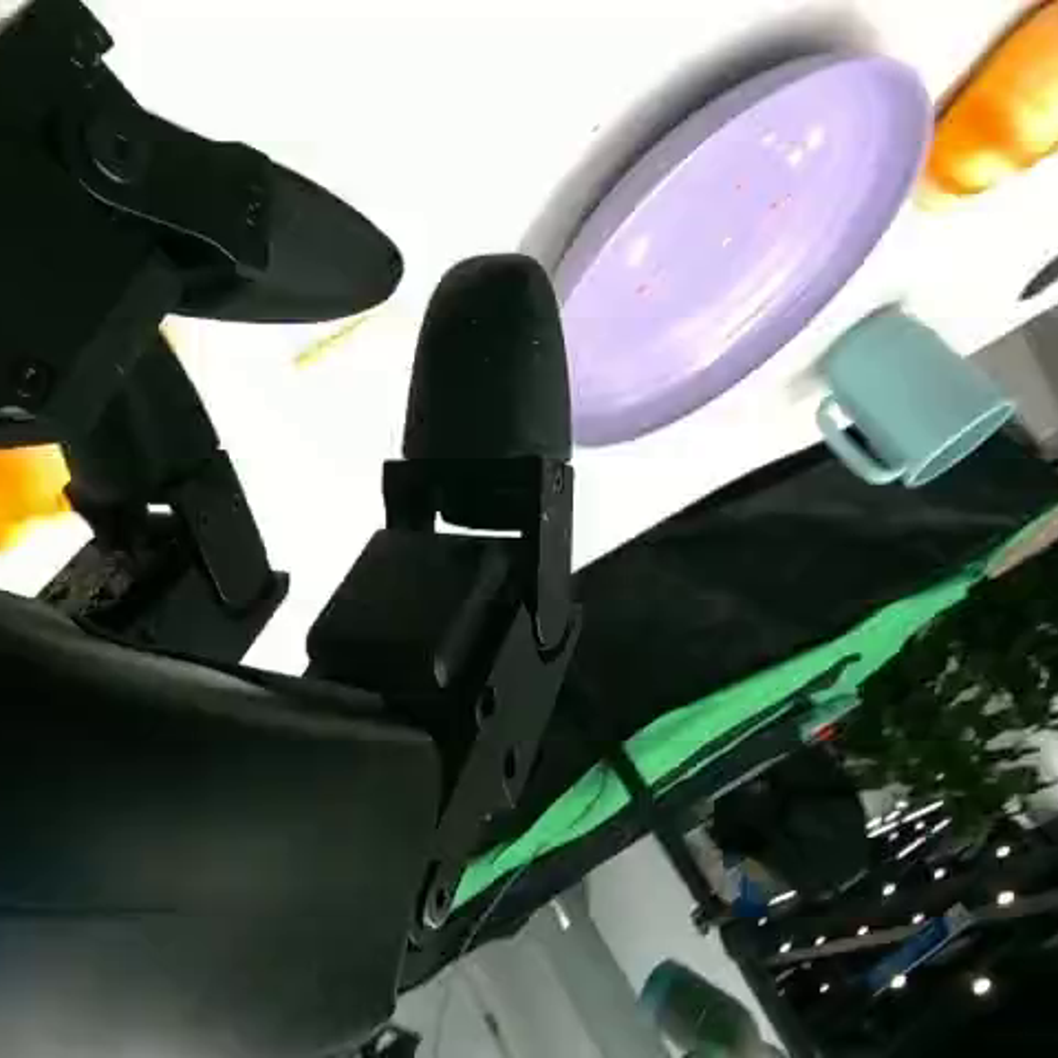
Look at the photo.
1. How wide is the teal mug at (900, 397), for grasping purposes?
11.6 centimeters
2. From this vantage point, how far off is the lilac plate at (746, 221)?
37.0 centimeters
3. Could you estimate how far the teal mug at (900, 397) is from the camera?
52.8 centimeters
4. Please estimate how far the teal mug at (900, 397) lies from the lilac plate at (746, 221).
22.2 centimeters
